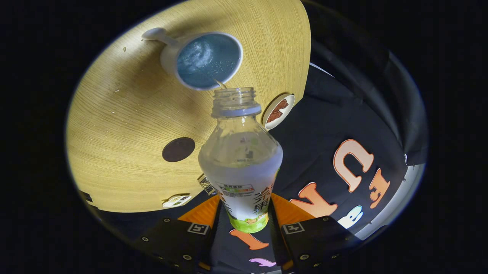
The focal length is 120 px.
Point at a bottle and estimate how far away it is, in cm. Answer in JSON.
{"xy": [241, 151], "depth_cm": 7.4}
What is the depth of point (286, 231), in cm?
6.0
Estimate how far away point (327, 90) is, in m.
0.677
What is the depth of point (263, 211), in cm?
11.1
